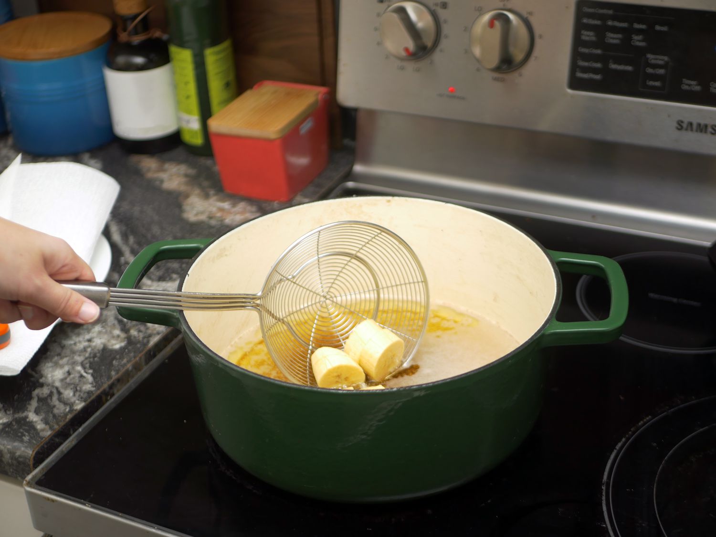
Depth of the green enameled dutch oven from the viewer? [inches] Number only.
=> 26.7
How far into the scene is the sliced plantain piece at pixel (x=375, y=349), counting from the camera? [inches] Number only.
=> 30.9
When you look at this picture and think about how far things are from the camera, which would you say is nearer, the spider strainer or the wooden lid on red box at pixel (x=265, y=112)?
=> spider strainer
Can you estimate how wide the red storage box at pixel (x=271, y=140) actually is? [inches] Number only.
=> 4.0
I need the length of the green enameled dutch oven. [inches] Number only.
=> 12.6
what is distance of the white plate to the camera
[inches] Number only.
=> 37.0
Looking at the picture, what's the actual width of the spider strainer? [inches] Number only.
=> 4.7
